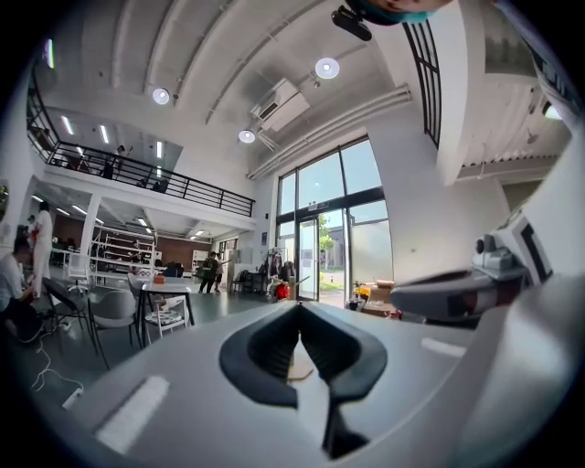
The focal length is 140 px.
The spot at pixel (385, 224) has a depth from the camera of 9 ft.
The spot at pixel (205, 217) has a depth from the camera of 13 ft.
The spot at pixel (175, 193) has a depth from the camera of 12 ft.
